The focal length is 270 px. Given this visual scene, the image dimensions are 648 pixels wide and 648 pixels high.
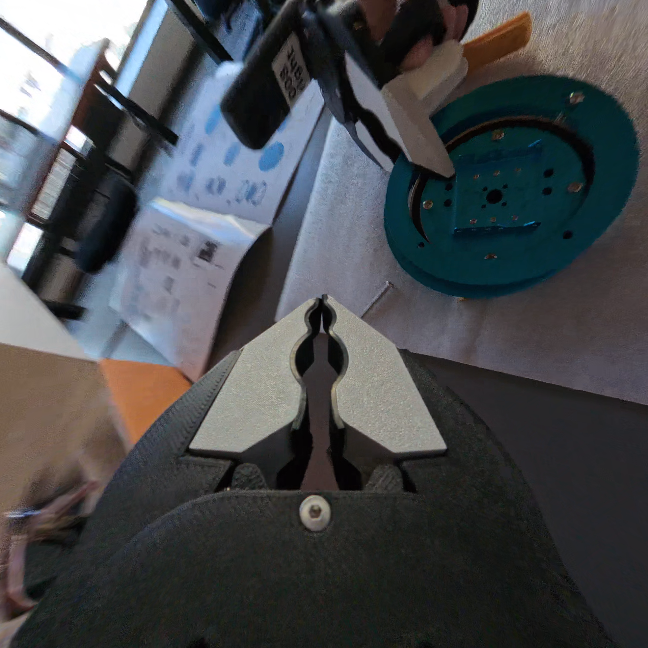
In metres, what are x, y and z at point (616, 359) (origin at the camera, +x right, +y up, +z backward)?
(0.148, -0.018, -0.138)

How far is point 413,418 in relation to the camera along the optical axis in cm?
7.2

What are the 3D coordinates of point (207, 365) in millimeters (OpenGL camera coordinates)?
(-136, -48, -316)

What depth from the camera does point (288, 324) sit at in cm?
11.0

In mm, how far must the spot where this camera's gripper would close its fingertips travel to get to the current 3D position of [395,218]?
78

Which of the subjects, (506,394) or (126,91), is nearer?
(506,394)

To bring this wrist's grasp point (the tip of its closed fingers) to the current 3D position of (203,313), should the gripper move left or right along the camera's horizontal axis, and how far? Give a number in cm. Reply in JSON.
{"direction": "left", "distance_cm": 14.2}

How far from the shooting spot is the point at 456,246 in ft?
0.541

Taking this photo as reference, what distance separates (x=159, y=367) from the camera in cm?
31.6

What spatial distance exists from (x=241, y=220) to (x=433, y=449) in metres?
0.340

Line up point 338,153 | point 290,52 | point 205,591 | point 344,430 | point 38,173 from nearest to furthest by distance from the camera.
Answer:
point 205,591, point 344,430, point 290,52, point 338,153, point 38,173

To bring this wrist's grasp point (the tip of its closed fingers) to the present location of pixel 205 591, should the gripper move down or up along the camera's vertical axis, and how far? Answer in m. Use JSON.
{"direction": "down", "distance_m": 0.055}

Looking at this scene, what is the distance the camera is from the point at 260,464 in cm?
6.7

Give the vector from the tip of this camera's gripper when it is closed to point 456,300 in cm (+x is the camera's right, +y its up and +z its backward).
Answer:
(9.0, 0.1, -3.1)

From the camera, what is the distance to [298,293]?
26.2 cm

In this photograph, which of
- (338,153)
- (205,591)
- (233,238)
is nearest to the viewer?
(205,591)

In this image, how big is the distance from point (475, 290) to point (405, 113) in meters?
0.113

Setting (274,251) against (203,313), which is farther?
(203,313)

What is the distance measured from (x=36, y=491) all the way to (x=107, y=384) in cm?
17.3

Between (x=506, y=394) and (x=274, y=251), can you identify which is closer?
(x=506, y=394)

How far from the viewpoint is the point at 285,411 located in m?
0.074

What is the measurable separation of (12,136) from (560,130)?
228.7 centimetres

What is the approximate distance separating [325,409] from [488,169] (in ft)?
0.644

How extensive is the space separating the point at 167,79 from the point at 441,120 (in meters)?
3.319

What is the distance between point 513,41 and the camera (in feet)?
0.608

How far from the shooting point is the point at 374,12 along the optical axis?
0.185 m

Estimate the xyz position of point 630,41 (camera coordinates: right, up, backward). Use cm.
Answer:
(18.1, 16.7, -16.1)
